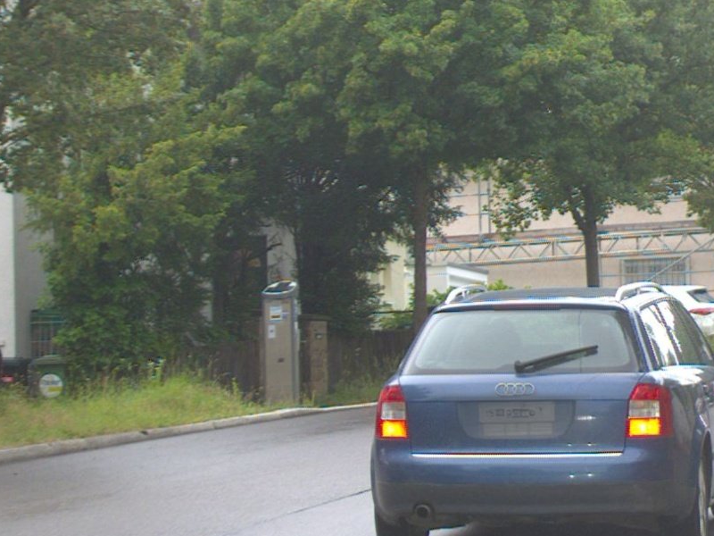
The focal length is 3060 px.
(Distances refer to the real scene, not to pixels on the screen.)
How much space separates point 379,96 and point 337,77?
0.66 metres

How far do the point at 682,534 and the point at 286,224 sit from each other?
85.0 feet

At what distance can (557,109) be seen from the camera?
39336 millimetres

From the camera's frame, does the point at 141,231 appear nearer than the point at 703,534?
No

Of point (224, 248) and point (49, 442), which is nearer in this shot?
point (49, 442)

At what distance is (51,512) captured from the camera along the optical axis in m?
19.7

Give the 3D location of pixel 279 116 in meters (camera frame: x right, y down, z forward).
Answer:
(-1.00, -1.95, 39.72)

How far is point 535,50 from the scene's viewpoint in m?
39.0

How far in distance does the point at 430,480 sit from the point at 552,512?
2.03ft

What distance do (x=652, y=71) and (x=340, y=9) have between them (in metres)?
4.27

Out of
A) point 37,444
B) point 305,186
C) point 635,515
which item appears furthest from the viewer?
point 305,186

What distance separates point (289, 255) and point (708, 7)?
749 cm

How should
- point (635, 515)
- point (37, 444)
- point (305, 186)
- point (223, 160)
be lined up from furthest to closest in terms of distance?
point (305, 186) > point (223, 160) > point (37, 444) > point (635, 515)

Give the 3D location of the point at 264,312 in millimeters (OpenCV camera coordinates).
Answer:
(-1317, 626, 43626)

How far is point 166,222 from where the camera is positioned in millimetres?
39359

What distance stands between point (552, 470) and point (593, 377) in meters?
0.52

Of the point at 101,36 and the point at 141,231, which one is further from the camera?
the point at 141,231

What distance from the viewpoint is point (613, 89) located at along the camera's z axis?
131 ft

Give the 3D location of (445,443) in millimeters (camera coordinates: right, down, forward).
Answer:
(436, 850, 14942)

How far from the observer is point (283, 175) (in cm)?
4067

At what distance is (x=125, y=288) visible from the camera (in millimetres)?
39398

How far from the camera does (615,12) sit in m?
40.7

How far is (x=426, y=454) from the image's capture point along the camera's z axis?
15011 millimetres
